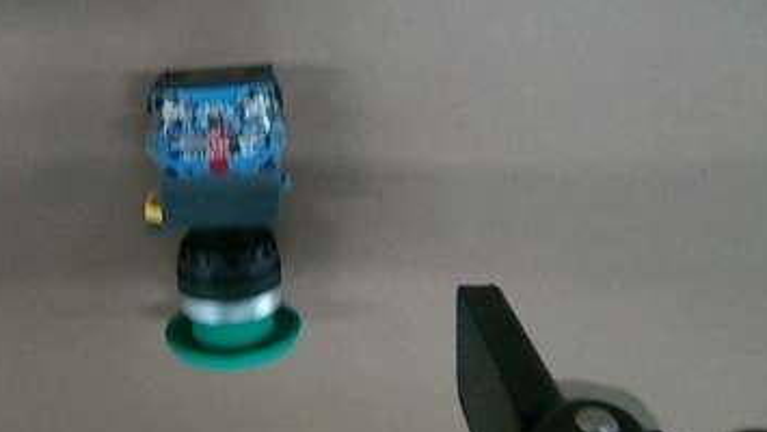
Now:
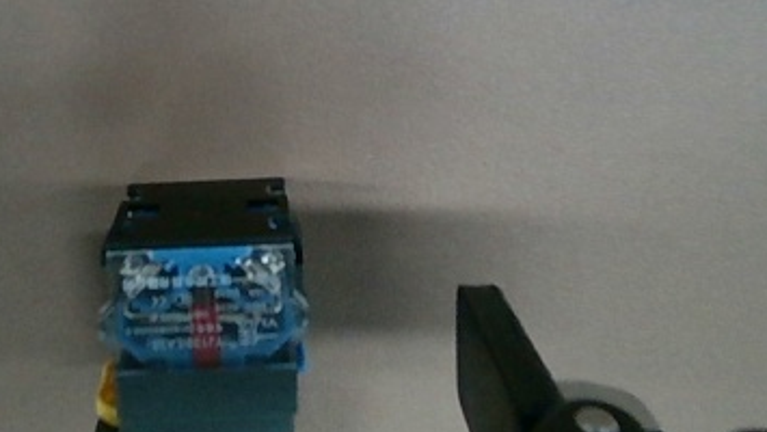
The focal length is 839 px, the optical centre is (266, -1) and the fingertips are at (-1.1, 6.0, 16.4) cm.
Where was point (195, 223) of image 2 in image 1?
[210, 79]
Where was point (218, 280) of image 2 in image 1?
[226, 112]
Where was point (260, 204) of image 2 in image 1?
[255, 72]
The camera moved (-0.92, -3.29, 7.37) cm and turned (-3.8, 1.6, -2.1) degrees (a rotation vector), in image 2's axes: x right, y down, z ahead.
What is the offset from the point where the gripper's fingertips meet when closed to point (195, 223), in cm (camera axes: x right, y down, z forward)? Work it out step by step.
Match in image 1: (210, 79)
Lens distortion: small
Corrected for the turn = (210, 79) rotated by (3.8, -1.6, 2.1) degrees = (185, 21)
Disparity in y = 21 − 223 = -202 px
Pixels from centre = 21 − (-1) = 22 px
Depth = (focal length × move down − pixels from centre × move ahead) / disparity = (839 × (-3.29) − 22 × 7.37) / (-202) = (-2760.31 − 162.14) / (-202) = -2922.45 / (-202) = 14.5 cm
Right of the camera = (x − centre x) × depth / focal length = (195 − 266) × 14.5 / 839 = -1.2 cm
Down from the camera = (y − centre y) × depth / focal length = (223 − (-1)) × 14.5 / 839 = 3.9 cm
From the fingertips = (right, down, depth) − fingertips = (-1.2, 3.9, 14.5) − (-1.1, 6.0, 16.4) = (-0.1, -2.1, -1.9) cm
Between the fingers? no
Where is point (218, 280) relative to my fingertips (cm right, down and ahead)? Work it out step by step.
Match in image 1: (226, 112)
Lens distortion: small
Corrected for the turn = (226, 112) rotated by (3.8, -1.6, 2.1) degrees = (200, 54)
Disparity in y = 54 − 280 = -226 px
Pixels from centre = 54 − (-1) = 55 px
Depth = (focal length × move down − pixels from centre × move ahead) / disparity = (839 × (-3.29) − 55 × 7.37) / (-226) = (-2760.31 − 405.35) / (-226) = -3165.66 / (-226) = 14.0 cm
Right of the camera = (x − centre x) × depth / focal length = (218 − 266) × 14.0 / 839 = -0.8 cm
Down from the camera = (y − centre y) × depth / focal length = (280 − (-1)) × 14.0 / 839 = 4.7 cm
From the fingertips = (right, down, depth) − fingertips = (-0.8, 4.7, 14.0) − (-1.1, 6.0, 16.4) = (0.3, -1.3, -2.4) cm
Between the fingers? maybe
